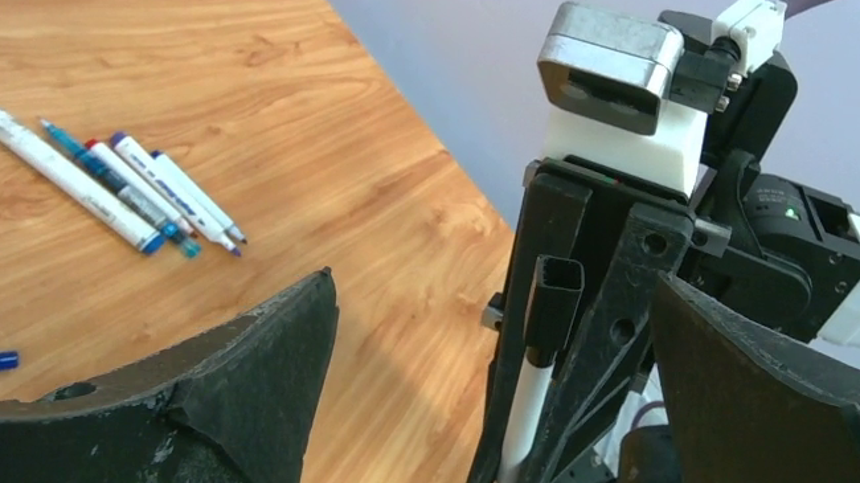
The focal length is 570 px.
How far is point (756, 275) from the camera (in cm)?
26.7
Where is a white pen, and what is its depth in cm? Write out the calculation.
Pixel: (129, 150)
Endpoints: (113, 134), (237, 256)
Size in the image = √((237 - 113)² + (256 - 134)²) = 174 px
Real size ≈ 11.1 cm
Distance = focal length · real size / size in the image = 570 · 11.1 / 174 = 36.4 cm
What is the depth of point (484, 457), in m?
0.196
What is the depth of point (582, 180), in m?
0.209
